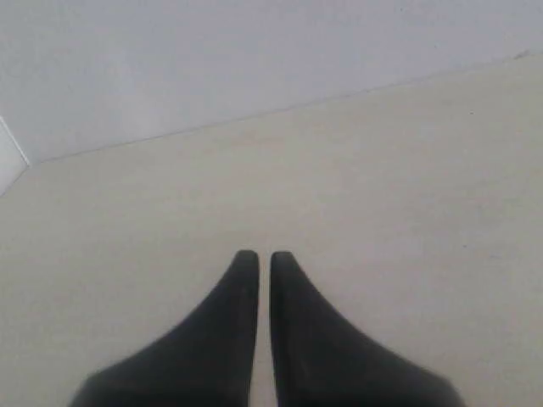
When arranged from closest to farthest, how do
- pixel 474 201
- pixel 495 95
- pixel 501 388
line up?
pixel 501 388, pixel 474 201, pixel 495 95

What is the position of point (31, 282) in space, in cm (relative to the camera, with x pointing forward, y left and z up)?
(45.0, 25.4, -10.5)

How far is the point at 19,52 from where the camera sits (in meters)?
0.59

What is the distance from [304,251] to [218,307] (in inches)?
12.33

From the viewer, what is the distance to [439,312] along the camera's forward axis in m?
0.31

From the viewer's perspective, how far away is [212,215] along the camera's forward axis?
47.4 cm

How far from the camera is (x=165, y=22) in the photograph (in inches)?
22.78

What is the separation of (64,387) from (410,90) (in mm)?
563

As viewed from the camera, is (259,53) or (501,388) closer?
(501,388)

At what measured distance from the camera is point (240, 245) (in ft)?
1.38

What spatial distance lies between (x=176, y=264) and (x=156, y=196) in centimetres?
14.7

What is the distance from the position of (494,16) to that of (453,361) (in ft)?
1.74

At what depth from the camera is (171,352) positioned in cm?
6.7

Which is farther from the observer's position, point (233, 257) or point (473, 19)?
point (473, 19)

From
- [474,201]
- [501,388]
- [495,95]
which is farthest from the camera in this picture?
[495,95]

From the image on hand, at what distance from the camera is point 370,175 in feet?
1.53

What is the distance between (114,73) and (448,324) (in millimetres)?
544

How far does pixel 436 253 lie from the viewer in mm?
352

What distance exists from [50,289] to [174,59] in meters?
0.35

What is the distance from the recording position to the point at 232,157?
22.92 inches

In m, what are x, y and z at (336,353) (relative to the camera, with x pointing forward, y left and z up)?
(0.063, -0.010, -0.025)

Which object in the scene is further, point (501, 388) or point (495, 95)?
point (495, 95)

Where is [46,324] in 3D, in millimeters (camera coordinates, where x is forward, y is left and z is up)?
(393, 208, -130)
